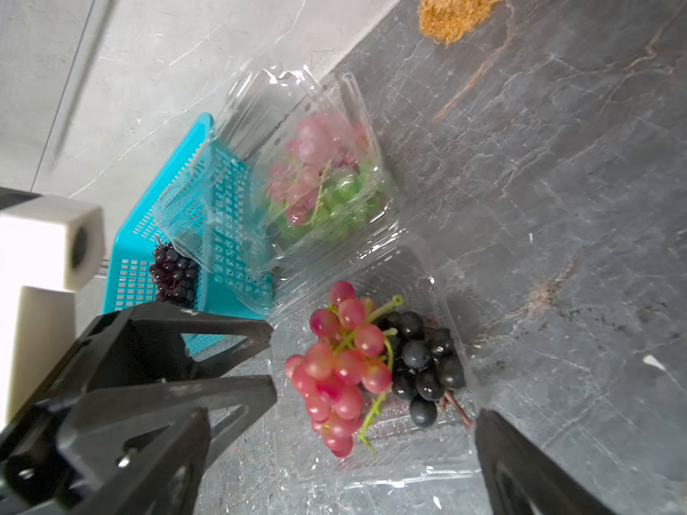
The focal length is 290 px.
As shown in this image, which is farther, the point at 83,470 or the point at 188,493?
the point at 83,470

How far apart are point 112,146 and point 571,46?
23.58 inches

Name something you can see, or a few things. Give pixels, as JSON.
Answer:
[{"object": "open clear container", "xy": [394, 468]}]

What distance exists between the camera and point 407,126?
0.29 m

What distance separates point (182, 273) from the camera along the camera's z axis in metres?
0.48

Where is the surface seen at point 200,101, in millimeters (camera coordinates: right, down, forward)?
(-212, -216, 430)

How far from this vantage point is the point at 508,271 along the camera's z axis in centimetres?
20.2

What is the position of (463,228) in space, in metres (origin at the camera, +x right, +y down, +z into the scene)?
(0.096, -0.022, 0.229)

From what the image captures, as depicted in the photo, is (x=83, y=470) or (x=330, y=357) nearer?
(x=83, y=470)

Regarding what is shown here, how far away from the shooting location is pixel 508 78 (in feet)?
0.76

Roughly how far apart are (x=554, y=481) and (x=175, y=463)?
0.09 m

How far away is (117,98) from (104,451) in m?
0.46

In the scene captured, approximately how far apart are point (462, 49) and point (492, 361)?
255mm

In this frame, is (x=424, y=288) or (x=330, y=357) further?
(x=424, y=288)

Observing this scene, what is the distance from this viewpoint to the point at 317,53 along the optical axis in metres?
0.40

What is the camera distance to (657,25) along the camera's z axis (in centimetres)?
17.9

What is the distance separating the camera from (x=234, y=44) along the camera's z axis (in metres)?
0.37

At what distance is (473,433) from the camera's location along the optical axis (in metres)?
0.20
